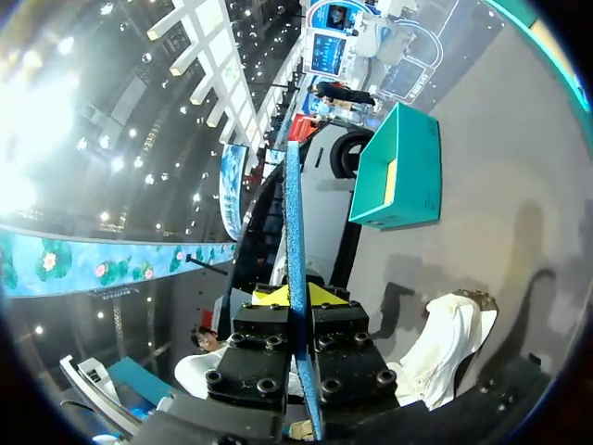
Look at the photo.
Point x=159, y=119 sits 13.9 ft from the camera.
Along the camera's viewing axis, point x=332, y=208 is 9.0 ft out.
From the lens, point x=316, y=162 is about 9.2 ft away.
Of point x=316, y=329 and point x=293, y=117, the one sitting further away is point x=293, y=117.
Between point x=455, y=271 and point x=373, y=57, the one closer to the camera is point x=455, y=271.
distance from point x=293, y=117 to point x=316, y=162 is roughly 18.5 ft
